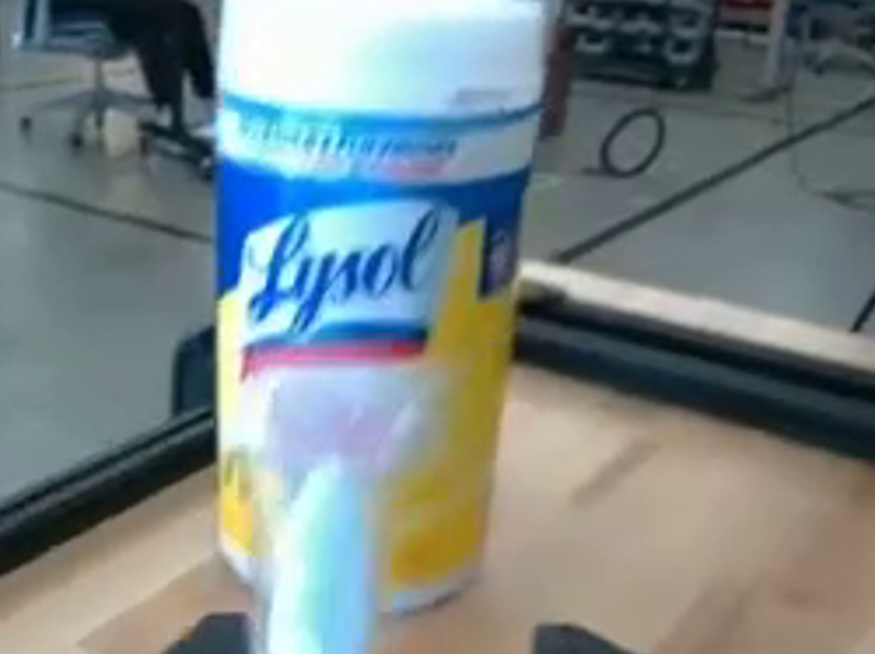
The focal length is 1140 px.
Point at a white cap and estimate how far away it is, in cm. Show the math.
Position in the image: (337, 40)
Endpoints: (222, 37), (544, 48)
Size in pixels = √((544 − 222)² + (48 − 37)²) = 322 px
Physical size ≈ 10.0 cm
Distance = focal length × physical size / size in pixels = 1140 × 10.0 / 322 = 35.4 cm
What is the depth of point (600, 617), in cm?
42.3
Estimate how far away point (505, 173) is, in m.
0.354
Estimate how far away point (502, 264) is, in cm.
37.0
